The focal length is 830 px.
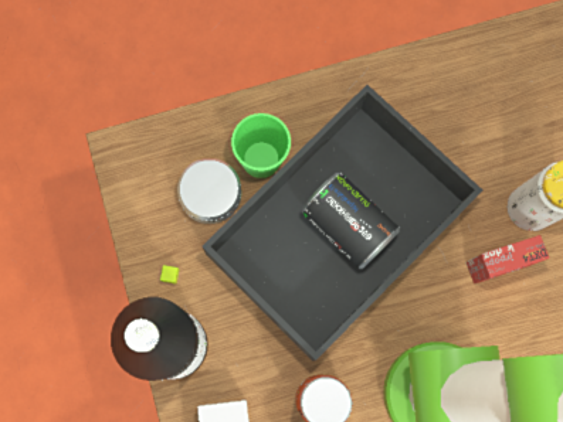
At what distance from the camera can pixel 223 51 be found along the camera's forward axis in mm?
1868

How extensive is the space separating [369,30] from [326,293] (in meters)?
0.944

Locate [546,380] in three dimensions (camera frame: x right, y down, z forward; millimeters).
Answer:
(223, 143, 716)

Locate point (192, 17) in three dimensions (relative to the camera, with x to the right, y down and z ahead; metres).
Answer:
(-0.203, -0.440, 1.882)

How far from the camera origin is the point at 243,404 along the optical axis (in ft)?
3.388

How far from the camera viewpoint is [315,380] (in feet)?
3.202

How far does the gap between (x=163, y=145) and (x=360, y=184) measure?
0.276 meters

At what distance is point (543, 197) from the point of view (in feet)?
3.285

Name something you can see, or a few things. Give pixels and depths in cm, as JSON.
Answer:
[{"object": "jar", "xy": [552, 194], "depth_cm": 98.4}, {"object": "box", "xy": [506, 259], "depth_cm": 103.8}, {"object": "bottle", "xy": [158, 340], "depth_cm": 80.2}]

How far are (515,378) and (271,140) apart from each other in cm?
50.5

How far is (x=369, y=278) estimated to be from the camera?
111.1 cm

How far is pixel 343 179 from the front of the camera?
1073 mm

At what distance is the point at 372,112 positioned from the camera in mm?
1131

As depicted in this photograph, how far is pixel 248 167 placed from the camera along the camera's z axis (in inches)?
41.15
